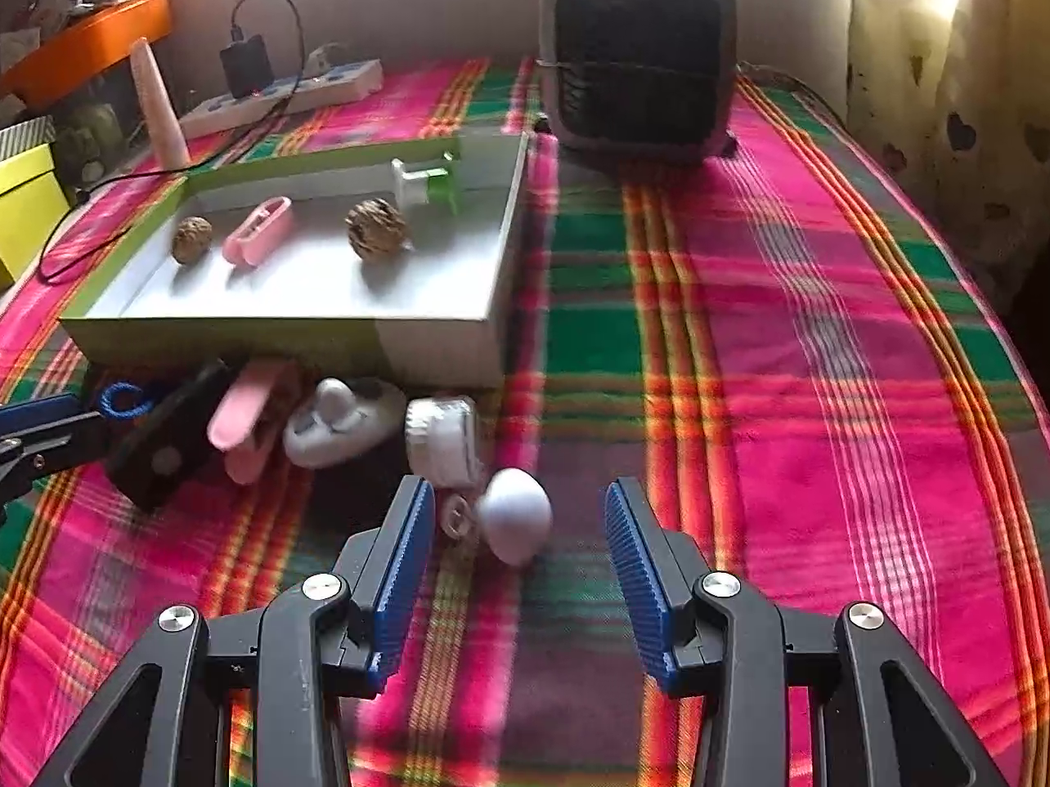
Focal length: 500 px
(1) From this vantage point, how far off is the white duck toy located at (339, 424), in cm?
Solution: 15.0 centimetres
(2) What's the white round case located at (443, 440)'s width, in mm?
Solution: 23 millimetres
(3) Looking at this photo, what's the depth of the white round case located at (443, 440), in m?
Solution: 0.140 metres
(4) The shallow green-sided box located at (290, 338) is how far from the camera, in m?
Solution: 0.170 metres
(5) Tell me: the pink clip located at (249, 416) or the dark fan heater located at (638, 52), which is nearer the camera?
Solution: The pink clip
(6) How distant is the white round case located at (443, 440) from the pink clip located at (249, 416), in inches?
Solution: 2.8 inches
